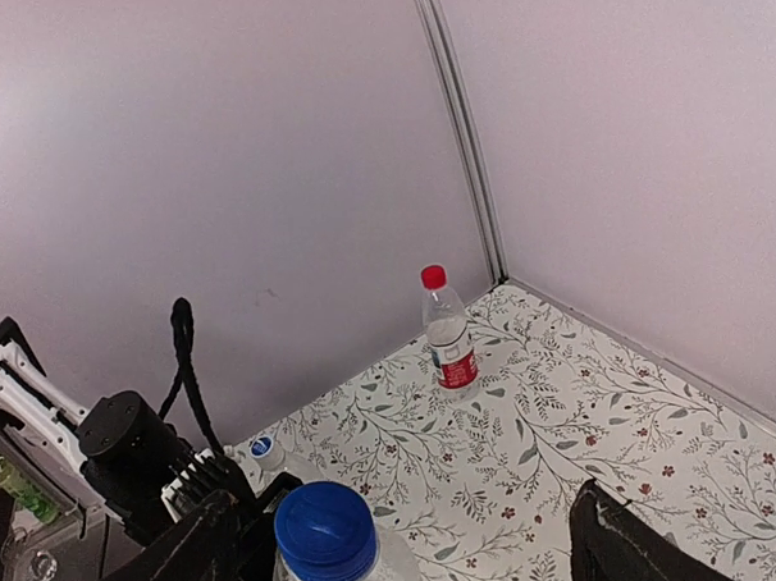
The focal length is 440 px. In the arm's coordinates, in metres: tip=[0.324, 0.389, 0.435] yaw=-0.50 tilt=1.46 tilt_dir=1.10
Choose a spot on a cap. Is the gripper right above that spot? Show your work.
Cap: at (325, 534)
Going straight down, the gripper lands: below the image
Offset right in the image ≈ -0.028 m
Offset up in the image ≈ 0.005 m
Image right, in the arm's axes = (cos(yaw), sin(yaw)) = (cos(-0.50), sin(-0.50)) = (0.878, -0.479)
Image up, in the arm's axes = (-sin(yaw), cos(yaw)) = (0.479, 0.878)
Move = offset right × image right + offset up × image up = -0.028 × (0.878, -0.479) + 0.005 × (0.479, 0.878) = (-0.022, 0.018) m
Target = tip + move = (0.324, 0.389) + (-0.022, 0.018) = (0.302, 0.407) m
Length of the move = √((-0.022)² + 0.018²) = 0.028 m
Lined up (within 0.02 m)? 0.028 ≥ 0.02, so no
